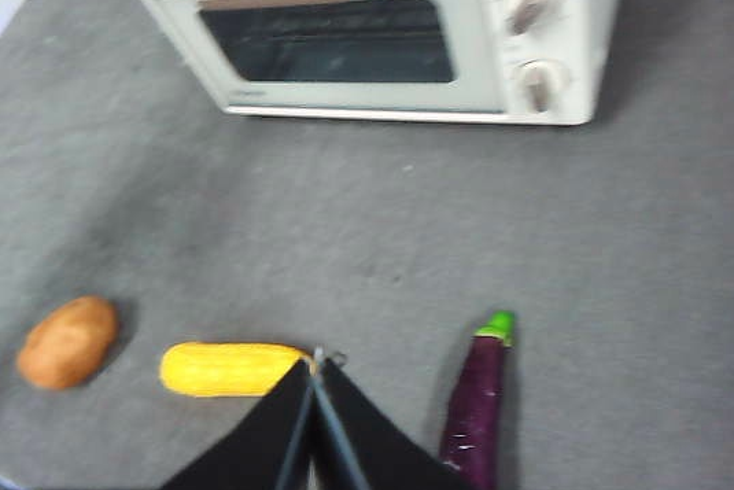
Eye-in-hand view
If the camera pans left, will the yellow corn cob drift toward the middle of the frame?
Yes
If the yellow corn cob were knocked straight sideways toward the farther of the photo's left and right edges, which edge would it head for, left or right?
Right
